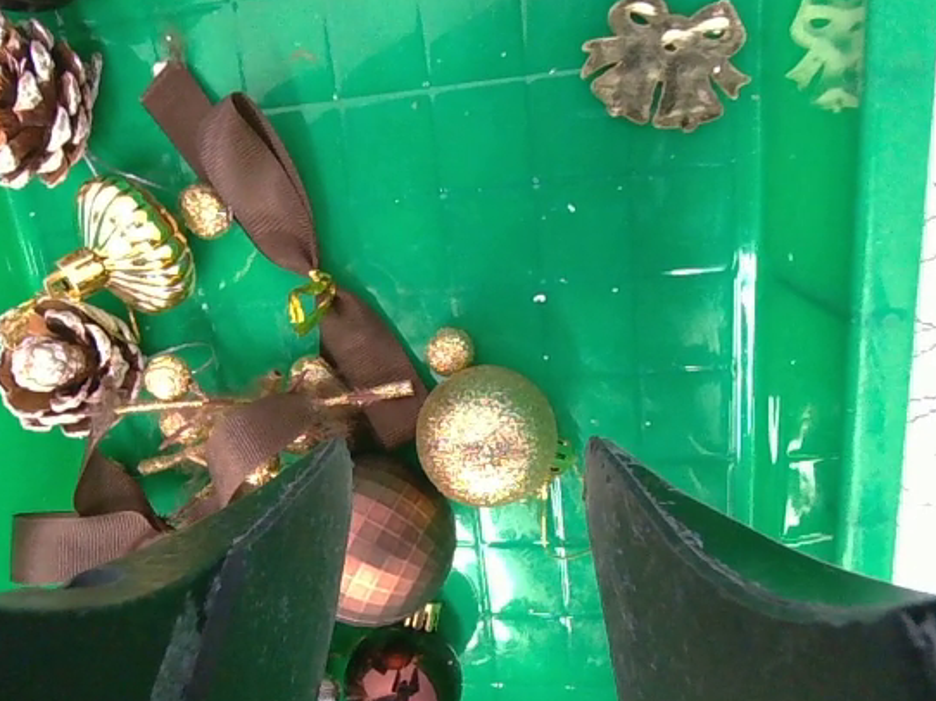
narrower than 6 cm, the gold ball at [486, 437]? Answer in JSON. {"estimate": true}
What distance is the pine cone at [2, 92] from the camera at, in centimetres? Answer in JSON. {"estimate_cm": 16.4}
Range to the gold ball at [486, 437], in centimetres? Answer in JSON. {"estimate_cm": 17.4}
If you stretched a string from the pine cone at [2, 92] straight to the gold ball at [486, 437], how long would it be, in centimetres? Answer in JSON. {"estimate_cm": 14.6}
